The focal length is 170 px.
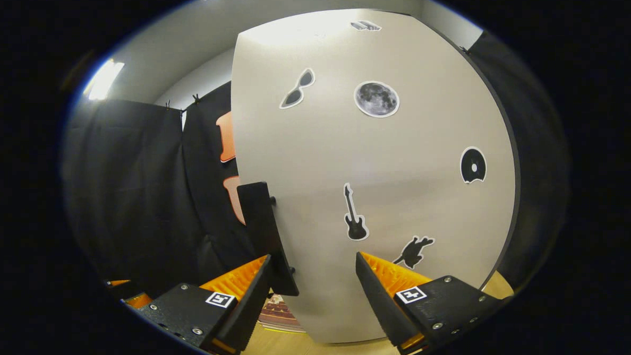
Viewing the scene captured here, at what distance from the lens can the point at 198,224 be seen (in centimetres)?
49.1

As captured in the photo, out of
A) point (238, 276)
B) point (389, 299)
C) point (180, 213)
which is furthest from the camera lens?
point (180, 213)

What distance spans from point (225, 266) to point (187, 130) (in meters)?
0.624

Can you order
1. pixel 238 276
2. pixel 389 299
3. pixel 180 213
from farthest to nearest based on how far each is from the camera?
1. pixel 180 213
2. pixel 238 276
3. pixel 389 299

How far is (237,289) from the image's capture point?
80 millimetres

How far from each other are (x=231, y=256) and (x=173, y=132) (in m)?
0.619

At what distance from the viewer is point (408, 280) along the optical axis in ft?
0.267

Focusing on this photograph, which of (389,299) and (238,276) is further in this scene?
(238,276)

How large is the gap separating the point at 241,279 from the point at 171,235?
0.691 metres

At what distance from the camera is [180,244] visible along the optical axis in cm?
48.0

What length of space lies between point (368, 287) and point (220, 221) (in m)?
0.545

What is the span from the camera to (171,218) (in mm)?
482

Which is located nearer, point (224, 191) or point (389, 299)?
point (389, 299)

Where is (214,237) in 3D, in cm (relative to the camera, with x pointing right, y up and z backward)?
(-35.9, -24.3, -49.3)

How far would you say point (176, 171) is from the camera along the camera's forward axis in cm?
49.7

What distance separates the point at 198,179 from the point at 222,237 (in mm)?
248

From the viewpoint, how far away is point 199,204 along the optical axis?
0.494 metres

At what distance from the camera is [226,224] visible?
0.500m

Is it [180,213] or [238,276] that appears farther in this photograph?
[180,213]

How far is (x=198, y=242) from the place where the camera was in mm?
490

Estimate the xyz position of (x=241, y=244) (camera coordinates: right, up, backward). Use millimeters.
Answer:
(-254, -263, -508)

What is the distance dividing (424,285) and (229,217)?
0.566 m

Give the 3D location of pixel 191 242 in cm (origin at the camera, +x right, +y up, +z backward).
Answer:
(-48.2, -28.6, -48.7)
